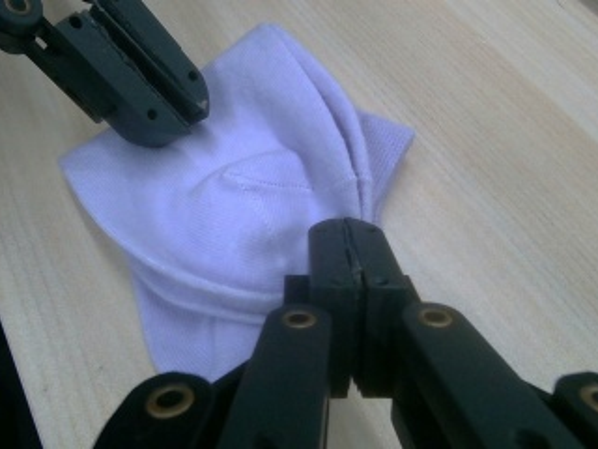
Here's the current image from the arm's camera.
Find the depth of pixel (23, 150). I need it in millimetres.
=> 144 mm
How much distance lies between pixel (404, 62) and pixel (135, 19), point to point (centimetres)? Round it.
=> 9 cm
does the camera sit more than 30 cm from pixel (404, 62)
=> no
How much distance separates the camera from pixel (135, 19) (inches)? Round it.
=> 4 in
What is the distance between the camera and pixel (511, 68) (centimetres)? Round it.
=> 15 cm
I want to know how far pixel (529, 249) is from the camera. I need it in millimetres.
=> 123 mm
